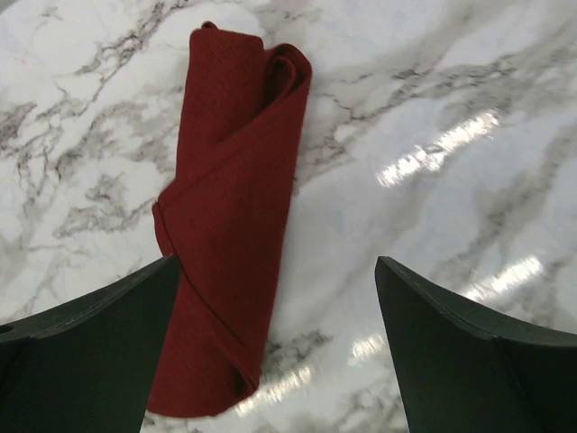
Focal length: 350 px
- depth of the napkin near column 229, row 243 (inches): 8.1
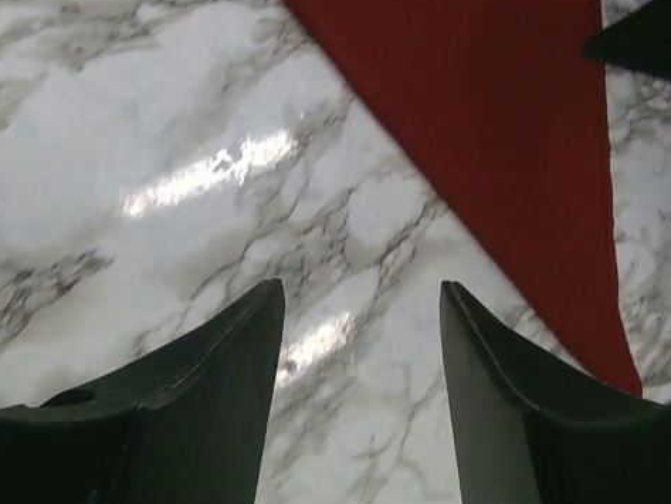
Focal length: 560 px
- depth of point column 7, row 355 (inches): 11.0
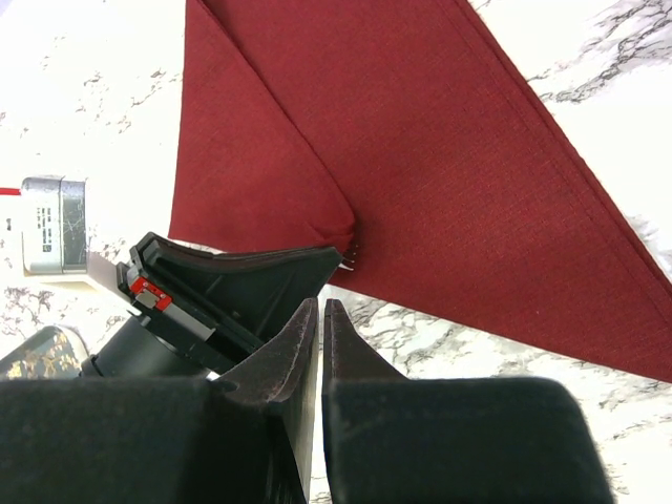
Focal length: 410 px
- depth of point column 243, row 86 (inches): 14.3
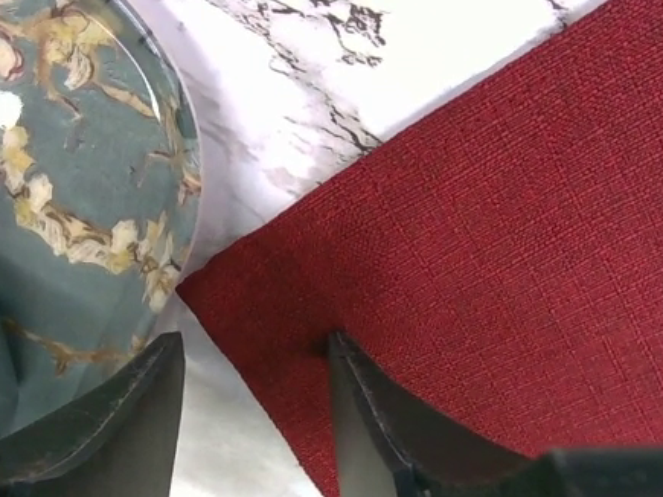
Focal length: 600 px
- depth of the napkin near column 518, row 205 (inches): 5.4
